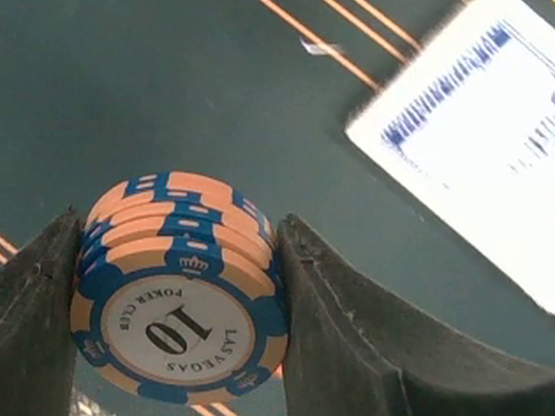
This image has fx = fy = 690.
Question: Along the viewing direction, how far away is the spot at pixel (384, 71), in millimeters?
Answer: 238 millimeters.

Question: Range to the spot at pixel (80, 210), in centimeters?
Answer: 27.6 centimeters.

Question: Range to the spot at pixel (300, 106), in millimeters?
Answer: 247 millimeters.

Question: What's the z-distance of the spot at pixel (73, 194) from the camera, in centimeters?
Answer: 27.4 centimeters.

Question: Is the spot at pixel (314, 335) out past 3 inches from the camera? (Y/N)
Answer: Y.

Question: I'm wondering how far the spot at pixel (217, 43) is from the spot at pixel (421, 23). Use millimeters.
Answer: 69 millimeters.

